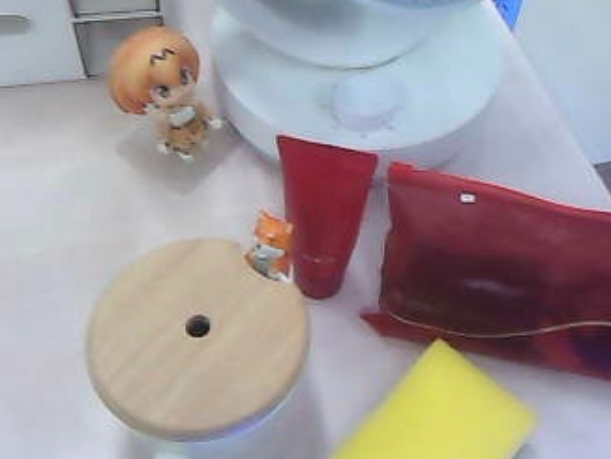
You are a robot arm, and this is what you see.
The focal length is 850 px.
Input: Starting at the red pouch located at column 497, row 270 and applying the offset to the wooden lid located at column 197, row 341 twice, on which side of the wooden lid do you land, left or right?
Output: left
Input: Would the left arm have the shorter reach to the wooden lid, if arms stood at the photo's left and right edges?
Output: yes
